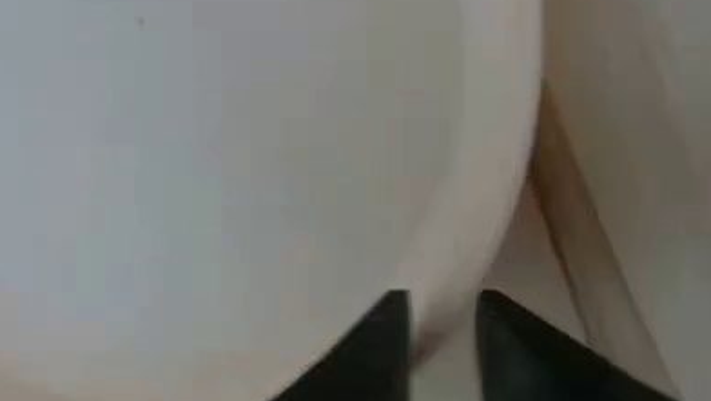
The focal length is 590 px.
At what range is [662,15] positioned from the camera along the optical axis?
0.301ft

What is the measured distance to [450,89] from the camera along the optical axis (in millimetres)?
102

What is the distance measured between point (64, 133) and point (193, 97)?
0.03 m

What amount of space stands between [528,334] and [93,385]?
0.363 ft

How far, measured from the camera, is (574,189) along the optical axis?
4.06 inches

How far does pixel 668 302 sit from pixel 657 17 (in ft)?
0.17

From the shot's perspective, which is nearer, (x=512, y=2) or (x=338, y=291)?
(x=512, y=2)

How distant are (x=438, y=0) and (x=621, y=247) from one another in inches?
2.16

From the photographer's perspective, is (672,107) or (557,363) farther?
(672,107)

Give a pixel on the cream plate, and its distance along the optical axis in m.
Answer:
(144, 142), 0.121 m

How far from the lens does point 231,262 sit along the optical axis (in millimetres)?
125

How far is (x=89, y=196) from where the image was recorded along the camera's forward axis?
5.11 inches

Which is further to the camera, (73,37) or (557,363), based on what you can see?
(73,37)

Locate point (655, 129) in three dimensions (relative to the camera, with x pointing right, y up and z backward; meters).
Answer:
(0.051, 0.012, -0.097)

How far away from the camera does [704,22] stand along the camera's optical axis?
0.09m

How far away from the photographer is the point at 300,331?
0.406ft

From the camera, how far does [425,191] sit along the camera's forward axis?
0.11 m

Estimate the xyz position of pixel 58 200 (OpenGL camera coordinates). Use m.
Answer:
(-0.064, 0.000, -0.133)
